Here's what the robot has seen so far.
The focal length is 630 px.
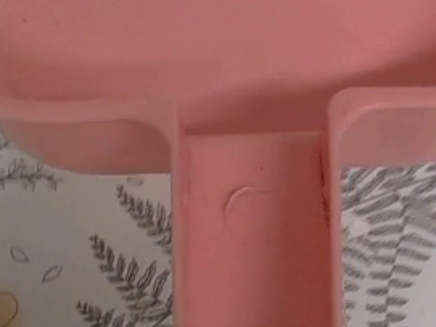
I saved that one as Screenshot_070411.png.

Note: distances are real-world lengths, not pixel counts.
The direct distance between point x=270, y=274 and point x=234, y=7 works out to 7.8 cm.
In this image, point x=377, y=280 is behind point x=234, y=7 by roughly 4.8 cm.
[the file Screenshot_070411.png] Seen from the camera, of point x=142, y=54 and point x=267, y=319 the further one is point x=142, y=54.
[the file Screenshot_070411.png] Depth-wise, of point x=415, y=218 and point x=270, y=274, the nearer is point x=270, y=274.
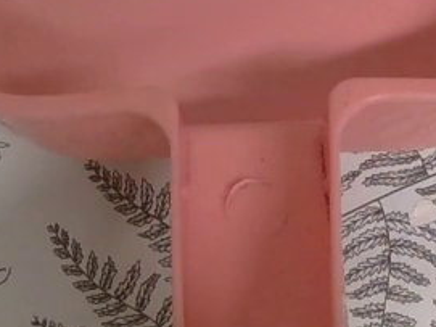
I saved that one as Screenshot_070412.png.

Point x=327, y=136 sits 9.8 cm from the camera.
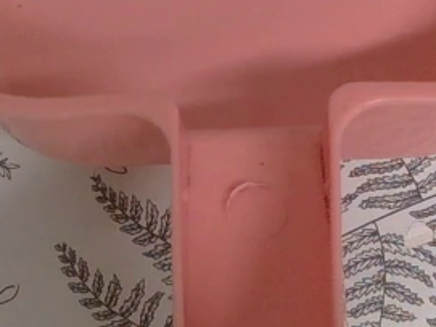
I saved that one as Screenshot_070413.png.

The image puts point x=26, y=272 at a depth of 15.0 cm.
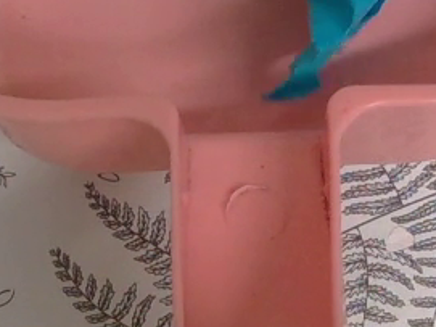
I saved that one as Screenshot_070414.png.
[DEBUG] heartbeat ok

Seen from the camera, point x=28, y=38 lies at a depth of 15.6 cm.
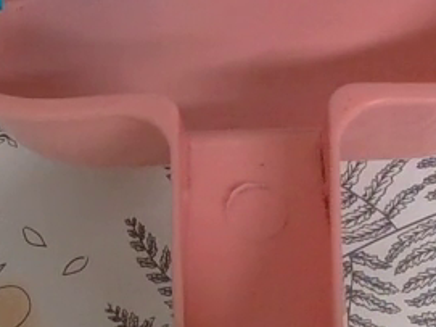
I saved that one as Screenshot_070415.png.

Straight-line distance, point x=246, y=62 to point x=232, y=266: 5.9 cm.
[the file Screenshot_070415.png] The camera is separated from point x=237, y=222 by 9.9 cm.
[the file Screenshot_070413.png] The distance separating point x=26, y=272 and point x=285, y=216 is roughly 7.7 cm.
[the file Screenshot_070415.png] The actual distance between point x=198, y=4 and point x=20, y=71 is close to 4.3 cm.
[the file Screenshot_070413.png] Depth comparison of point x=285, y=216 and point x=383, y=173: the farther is point x=383, y=173.
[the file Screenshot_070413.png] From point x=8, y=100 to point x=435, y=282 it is 10.3 cm.
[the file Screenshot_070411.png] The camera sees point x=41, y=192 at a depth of 20.6 cm.
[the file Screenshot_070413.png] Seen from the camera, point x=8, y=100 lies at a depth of 10.6 cm.
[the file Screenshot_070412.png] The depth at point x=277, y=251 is 9.5 cm.
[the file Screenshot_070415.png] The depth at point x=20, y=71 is 14.4 cm.
